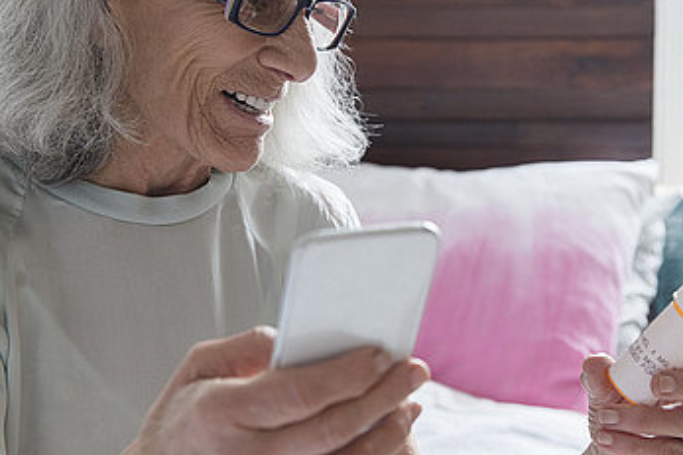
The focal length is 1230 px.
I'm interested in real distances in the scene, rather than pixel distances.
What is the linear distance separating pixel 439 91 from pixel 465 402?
2.61 ft

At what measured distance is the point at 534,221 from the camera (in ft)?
7.00

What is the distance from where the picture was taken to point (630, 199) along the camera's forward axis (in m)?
2.22

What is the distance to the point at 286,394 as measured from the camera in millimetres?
695

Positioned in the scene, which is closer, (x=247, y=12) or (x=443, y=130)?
(x=247, y=12)

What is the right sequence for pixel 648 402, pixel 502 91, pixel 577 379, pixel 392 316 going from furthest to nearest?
pixel 502 91 → pixel 577 379 → pixel 648 402 → pixel 392 316

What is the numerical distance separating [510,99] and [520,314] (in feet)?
2.08

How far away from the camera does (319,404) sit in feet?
2.30

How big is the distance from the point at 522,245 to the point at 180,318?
3.45 feet

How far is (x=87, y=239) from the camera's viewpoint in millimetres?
1138

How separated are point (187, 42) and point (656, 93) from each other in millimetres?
1729

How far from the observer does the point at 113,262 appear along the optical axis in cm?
114

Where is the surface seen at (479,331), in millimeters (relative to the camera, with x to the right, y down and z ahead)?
(227, 172, 2024)

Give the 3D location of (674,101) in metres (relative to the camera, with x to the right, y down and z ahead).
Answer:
(0.74, -0.28, 2.66)

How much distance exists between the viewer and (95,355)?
1.11 metres

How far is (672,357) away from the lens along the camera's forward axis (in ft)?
3.34

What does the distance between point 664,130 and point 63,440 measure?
1.88m

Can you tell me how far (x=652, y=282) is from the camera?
7.55 ft

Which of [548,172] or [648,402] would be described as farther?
[548,172]

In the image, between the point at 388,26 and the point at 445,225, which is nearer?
the point at 445,225

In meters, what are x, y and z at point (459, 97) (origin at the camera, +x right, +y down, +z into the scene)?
(0.24, -0.27, 2.53)

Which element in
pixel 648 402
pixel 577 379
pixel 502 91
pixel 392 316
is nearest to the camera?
pixel 392 316

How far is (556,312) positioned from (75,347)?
1097 mm
